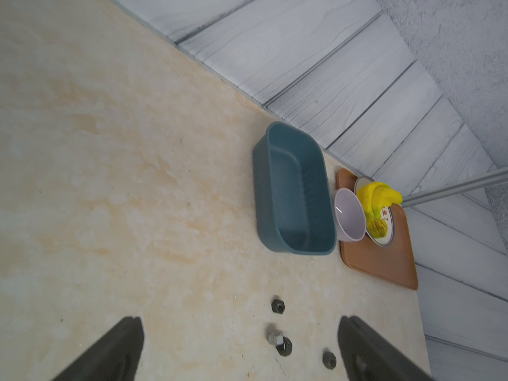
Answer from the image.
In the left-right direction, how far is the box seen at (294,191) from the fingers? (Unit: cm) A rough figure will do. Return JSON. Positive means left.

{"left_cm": -14}

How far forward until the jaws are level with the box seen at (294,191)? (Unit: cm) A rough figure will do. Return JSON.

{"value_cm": 39}

